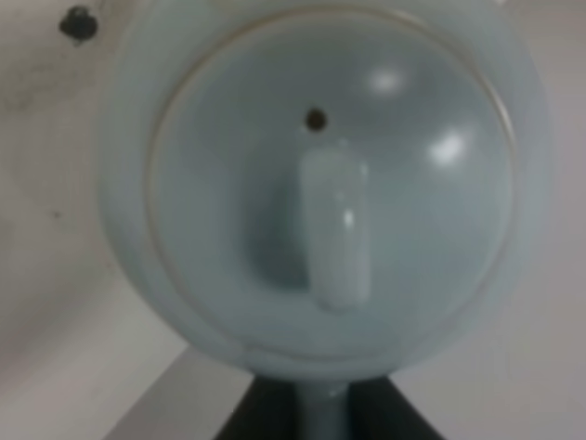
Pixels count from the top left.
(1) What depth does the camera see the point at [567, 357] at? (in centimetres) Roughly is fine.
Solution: 37 centimetres
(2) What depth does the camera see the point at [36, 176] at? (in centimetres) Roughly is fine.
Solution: 17 centimetres
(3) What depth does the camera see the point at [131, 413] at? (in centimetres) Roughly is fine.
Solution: 32 centimetres
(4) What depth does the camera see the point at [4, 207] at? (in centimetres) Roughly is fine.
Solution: 17 centimetres
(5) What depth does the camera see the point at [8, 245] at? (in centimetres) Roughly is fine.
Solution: 18 centimetres
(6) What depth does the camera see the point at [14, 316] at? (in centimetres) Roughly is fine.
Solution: 20 centimetres
